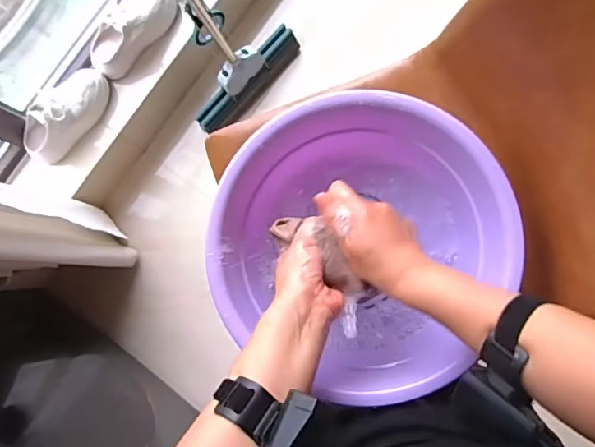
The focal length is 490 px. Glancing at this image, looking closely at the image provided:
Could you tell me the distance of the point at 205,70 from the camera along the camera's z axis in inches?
58.08

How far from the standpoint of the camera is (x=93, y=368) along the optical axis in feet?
4.55

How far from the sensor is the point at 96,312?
1.38 m

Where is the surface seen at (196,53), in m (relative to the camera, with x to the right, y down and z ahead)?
(-0.292, -0.492, 1.432)

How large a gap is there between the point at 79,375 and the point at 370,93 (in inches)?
48.44

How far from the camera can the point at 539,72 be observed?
437mm

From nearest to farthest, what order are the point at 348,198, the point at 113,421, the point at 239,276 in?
the point at 348,198
the point at 239,276
the point at 113,421

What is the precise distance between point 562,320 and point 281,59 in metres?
1.24

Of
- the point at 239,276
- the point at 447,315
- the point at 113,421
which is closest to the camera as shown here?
the point at 447,315

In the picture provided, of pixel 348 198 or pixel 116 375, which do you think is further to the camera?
pixel 116 375

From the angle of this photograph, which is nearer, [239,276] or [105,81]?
[239,276]

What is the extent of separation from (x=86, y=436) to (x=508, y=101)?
1145 millimetres

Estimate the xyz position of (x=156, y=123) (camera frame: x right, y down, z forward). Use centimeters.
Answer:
(-42.0, -29.8, 147.2)

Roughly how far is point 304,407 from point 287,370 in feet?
0.18

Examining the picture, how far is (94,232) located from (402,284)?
1.05 m

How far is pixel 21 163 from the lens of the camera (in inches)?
50.45

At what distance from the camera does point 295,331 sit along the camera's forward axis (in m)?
0.45

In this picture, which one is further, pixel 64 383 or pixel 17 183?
pixel 64 383

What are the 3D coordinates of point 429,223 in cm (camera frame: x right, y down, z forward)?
(16.8, 0.1, 62.9)

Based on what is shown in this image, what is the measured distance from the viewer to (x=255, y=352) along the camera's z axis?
1.434ft

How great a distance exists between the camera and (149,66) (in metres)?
1.37

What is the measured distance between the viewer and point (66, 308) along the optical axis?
1370 millimetres

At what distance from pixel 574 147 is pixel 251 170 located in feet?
1.05
